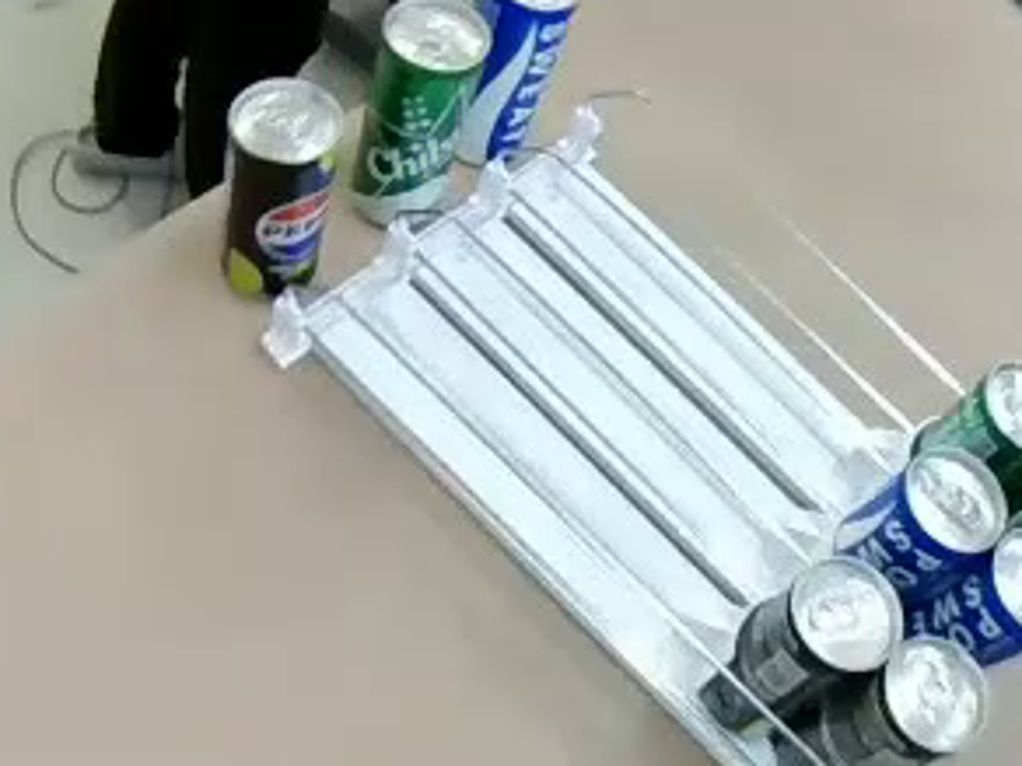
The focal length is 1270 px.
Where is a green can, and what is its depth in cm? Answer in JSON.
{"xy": [432, 36], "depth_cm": 57.9}
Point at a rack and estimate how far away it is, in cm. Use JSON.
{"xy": [540, 344], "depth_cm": 67.7}
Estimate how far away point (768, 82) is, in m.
0.83
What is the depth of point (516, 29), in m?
0.63
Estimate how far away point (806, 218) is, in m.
0.79
